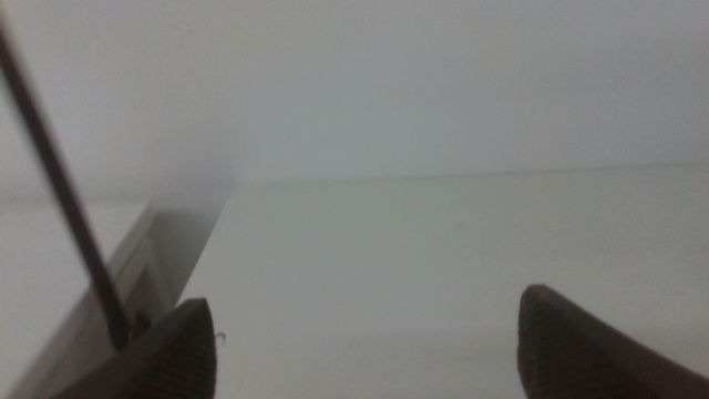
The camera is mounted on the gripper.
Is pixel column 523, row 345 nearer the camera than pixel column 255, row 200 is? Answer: Yes
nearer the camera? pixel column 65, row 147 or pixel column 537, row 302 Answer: pixel column 537, row 302
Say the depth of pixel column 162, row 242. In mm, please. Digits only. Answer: 744
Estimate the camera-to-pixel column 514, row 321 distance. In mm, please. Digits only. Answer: 435
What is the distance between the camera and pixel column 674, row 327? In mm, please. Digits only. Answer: 416
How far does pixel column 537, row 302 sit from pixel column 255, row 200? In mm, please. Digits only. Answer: 585
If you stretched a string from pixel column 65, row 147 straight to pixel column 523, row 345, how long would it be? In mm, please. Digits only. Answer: 706
